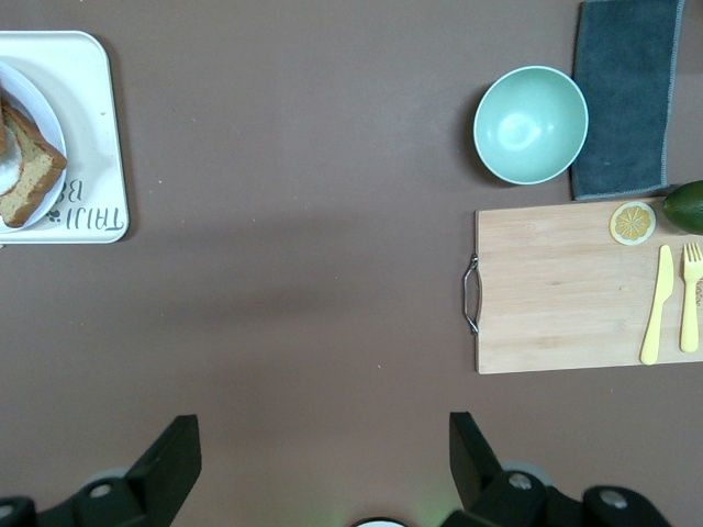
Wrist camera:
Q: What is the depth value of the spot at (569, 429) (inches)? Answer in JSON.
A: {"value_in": 25.1}
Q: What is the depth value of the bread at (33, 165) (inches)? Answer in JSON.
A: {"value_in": 20.5}
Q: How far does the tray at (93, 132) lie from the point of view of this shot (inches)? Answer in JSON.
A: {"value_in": 21.8}
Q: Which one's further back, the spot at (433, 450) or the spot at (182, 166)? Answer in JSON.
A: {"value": "spot at (433, 450)"}
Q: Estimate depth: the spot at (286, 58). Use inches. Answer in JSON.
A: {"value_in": 20.8}
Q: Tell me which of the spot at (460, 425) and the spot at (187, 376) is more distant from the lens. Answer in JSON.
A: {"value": "spot at (187, 376)"}
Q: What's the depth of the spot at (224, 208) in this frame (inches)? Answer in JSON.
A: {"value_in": 22.6}
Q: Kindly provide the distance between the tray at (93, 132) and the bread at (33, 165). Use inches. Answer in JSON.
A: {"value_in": 3.2}
